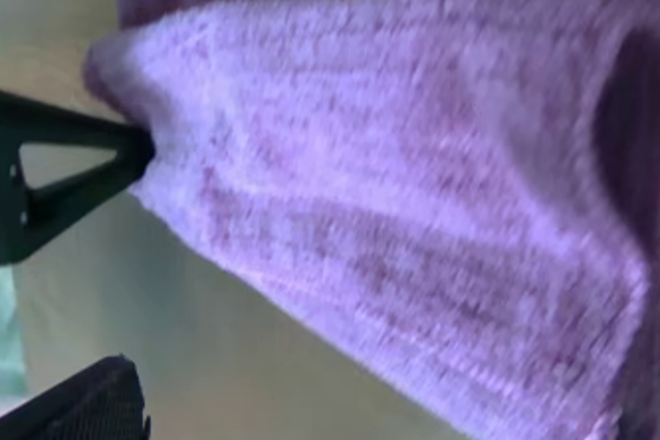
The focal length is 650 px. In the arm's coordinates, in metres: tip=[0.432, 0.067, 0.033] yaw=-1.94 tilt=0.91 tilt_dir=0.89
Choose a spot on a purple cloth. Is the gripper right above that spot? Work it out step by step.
Purple cloth: pixel (393, 62)
Where the gripper would land: (555, 343)
Gap right in the picture ≈ -0.041 m
Gap up in the picture ≈ 0.050 m
Picture right, in the arm's axes = (cos(yaw), sin(yaw)) = (cos(-1.94), sin(-1.94)) = (-0.361, -0.933)
Picture up, in the arm's axes = (-sin(yaw), cos(yaw)) = (0.933, -0.361)
Move = gap right × picture right + gap up × picture up = -0.041 × (-0.361, -0.933) + 0.050 × (0.933, -0.361) = (0.061, 0.020) m
New position = tip + move = (0.432, 0.067) + (0.061, 0.020) = (0.493, 0.087) m
Length of the move = √(0.061² + 0.020²) = 0.064 m
Lined up (within 0.02 m)? 0.064 ≥ 0.02, so no
